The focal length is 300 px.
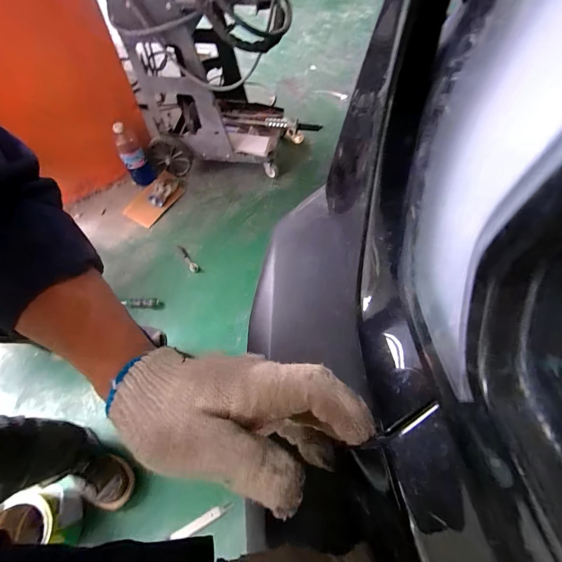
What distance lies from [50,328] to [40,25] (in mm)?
1159

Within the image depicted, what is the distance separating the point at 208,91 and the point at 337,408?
1268mm

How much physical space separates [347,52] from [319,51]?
0.667 ft

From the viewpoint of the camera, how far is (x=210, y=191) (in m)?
1.41

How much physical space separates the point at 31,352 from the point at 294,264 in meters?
1.09

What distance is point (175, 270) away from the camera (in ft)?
3.89

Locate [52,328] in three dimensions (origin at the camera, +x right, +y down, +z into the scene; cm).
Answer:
(-16.2, 3.3, 21.1)

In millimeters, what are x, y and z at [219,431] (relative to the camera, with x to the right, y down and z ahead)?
(-32, 79, 155)

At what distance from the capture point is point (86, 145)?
116.8cm

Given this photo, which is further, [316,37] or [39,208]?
[316,37]

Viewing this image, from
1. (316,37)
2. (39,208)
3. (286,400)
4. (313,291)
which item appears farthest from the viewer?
(316,37)

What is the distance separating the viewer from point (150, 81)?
1.11 meters

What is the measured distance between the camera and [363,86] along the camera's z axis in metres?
0.27

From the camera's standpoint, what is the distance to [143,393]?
0.17 m

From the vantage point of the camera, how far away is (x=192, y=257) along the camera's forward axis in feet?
4.00

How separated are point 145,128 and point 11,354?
98.4 centimetres

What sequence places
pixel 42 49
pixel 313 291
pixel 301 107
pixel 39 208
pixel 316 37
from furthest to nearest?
1. pixel 316 37
2. pixel 301 107
3. pixel 42 49
4. pixel 313 291
5. pixel 39 208

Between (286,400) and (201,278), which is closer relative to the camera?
(286,400)

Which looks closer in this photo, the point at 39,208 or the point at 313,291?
the point at 39,208

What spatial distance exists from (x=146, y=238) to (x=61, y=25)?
2.274ft

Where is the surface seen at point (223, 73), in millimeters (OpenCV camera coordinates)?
(-279, -1003, 1438)

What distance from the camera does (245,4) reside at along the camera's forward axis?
36.56 inches

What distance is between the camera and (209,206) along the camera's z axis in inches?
54.31
